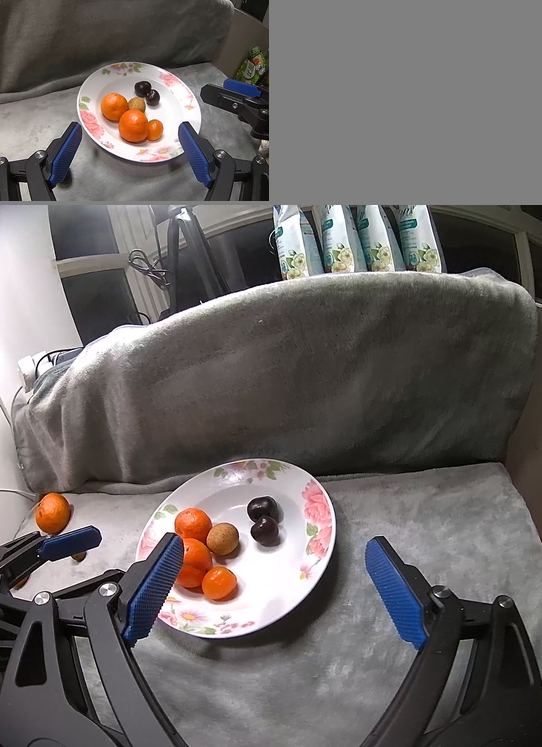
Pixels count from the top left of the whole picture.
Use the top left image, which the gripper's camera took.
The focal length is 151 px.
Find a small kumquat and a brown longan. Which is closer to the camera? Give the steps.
Small kumquat: pixel (155, 130), depth ~ 18.4 cm
Brown longan: pixel (137, 104), depth ~ 20.4 cm
Depths: 18.4 < 20.4
Closer: small kumquat
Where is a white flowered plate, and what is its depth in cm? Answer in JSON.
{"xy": [172, 77], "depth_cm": 26.0}
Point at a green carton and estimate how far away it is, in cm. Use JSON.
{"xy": [253, 65], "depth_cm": 51.7}
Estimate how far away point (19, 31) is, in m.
0.152
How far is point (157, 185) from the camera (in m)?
0.146
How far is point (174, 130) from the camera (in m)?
0.201
